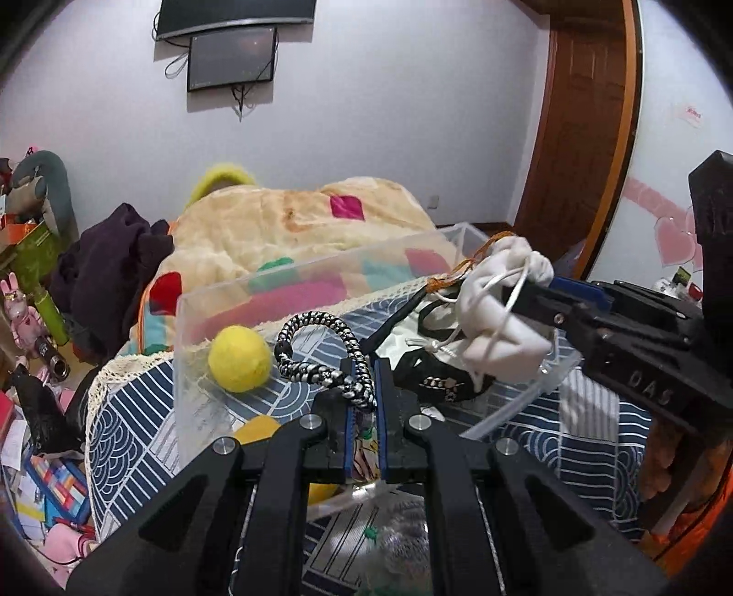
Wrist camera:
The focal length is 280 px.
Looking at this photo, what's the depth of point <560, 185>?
Roughly 160.2 centimetres from the viewpoint.
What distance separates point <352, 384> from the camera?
Around 9.6 centimetres.
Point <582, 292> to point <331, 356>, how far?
roughly 18.8 centimetres
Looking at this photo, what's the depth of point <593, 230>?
96.6 centimetres or so.
